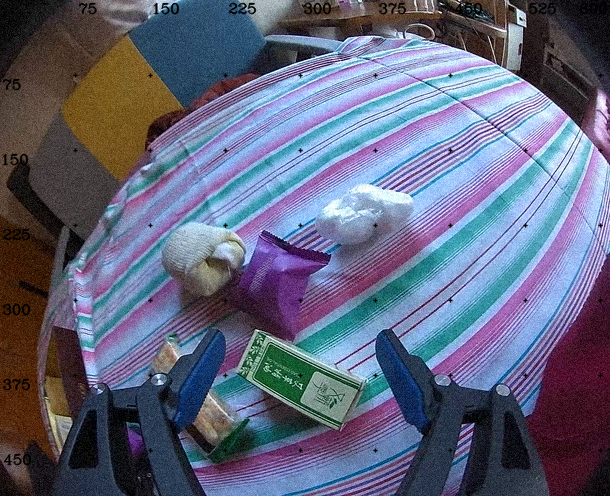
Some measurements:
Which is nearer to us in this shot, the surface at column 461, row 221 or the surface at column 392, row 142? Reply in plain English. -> Comparing the surface at column 461, row 221 and the surface at column 392, row 142, the smaller distance from the camera belongs to the surface at column 461, row 221.
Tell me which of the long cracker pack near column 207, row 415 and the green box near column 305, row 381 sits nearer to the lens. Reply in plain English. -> Between the long cracker pack near column 207, row 415 and the green box near column 305, row 381, the lens is nearest to the green box.
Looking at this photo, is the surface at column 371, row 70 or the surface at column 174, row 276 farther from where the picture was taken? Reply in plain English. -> Measured from the camera, the farther of the surface at column 371, row 70 and the surface at column 174, row 276 is the surface at column 371, row 70.
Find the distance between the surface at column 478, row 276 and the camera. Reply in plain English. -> The distance from the camera to the surface at column 478, row 276 comes out to 12.6 cm.
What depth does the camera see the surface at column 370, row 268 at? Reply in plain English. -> From the lens, the surface at column 370, row 268 is about 15.6 cm away.
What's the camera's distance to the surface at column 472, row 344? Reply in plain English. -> The surface at column 472, row 344 is at a depth of 11.2 cm.
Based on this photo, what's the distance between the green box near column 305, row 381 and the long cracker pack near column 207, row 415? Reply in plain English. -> The segment joining the green box near column 305, row 381 and the long cracker pack near column 207, row 415 has a length of 8.6 cm.
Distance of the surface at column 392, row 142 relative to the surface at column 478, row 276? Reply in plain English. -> The surface at column 392, row 142 lies at a distance from the surface at column 478, row 276 of about 14.6 cm.
